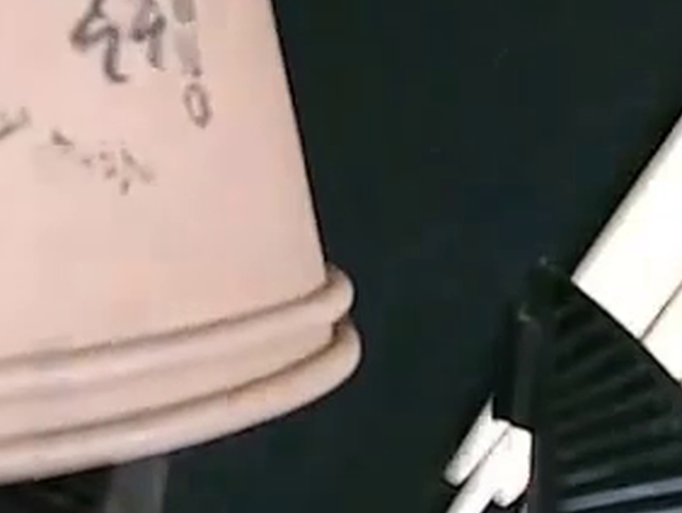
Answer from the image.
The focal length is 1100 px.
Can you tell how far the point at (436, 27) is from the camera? about 17.1 cm
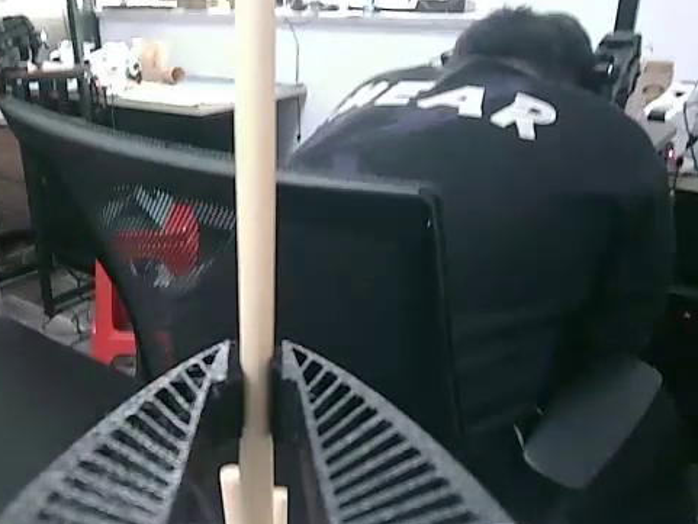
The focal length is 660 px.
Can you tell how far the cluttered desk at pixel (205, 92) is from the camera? about 216.6 cm
